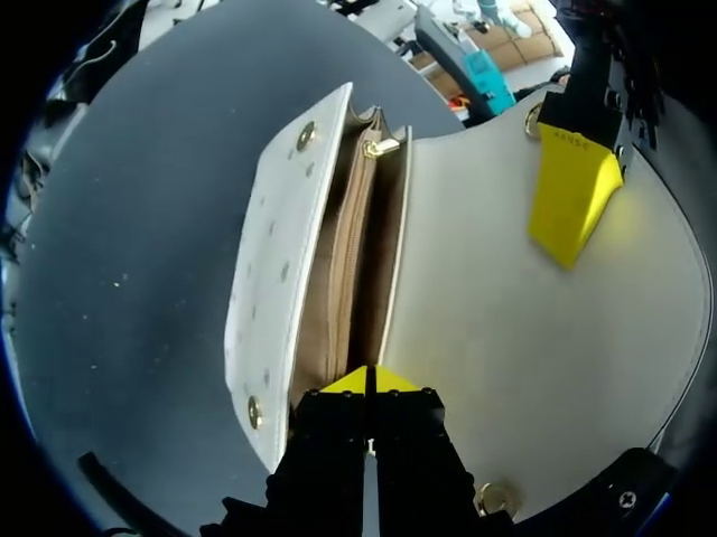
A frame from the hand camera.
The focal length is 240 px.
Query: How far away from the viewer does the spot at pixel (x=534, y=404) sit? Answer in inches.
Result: I'd say 2.4 inches.
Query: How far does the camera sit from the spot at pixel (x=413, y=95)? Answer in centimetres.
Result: Around 39.2 centimetres.
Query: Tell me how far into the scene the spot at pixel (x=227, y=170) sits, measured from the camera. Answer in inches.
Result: It's 6.7 inches away.
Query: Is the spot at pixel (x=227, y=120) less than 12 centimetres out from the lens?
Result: No
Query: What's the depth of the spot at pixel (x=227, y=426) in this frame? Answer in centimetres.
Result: 15.1 centimetres or so.
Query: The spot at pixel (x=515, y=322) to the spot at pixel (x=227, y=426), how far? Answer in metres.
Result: I get 0.227 metres.
